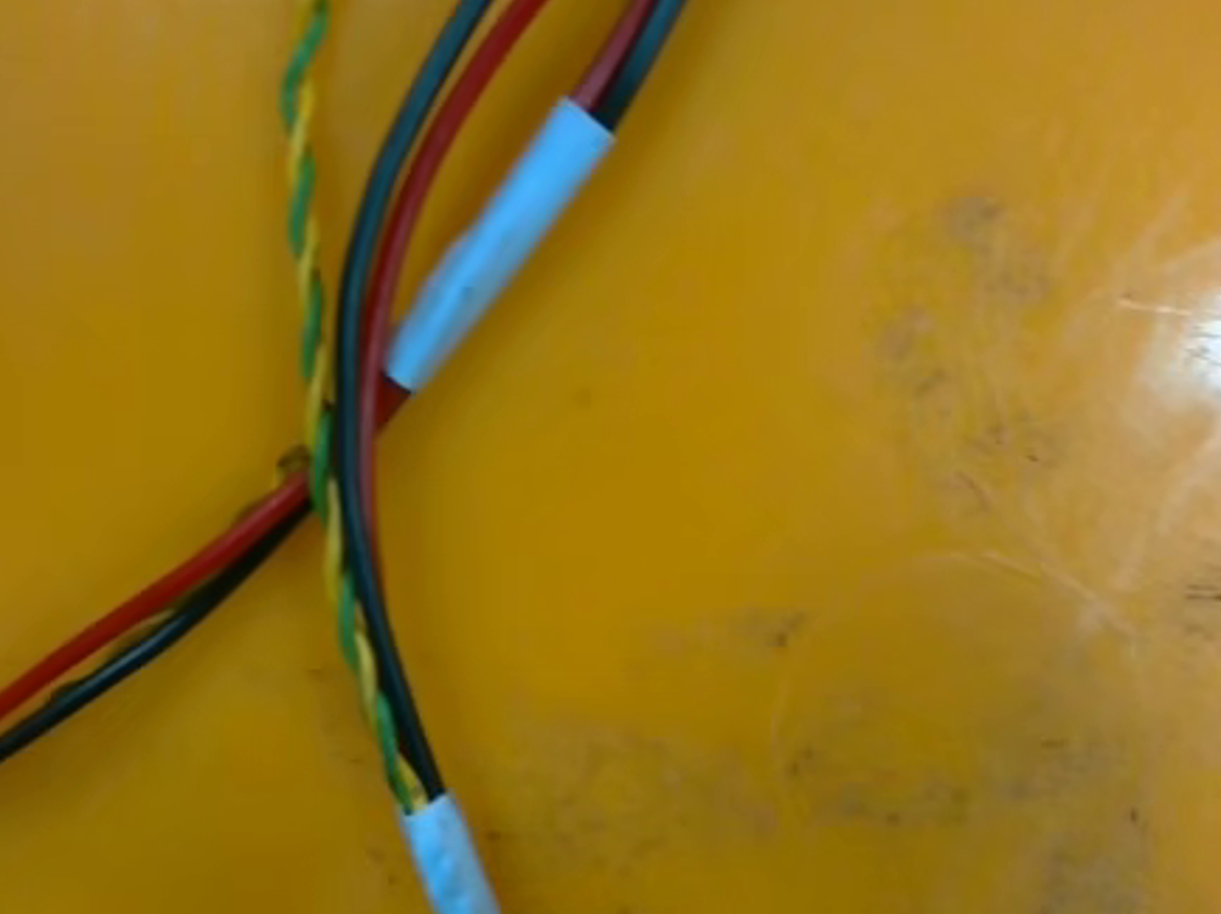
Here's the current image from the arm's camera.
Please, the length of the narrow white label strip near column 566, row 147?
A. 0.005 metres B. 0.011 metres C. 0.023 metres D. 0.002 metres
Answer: C
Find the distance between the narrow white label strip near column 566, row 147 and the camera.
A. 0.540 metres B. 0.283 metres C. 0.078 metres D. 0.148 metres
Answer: C
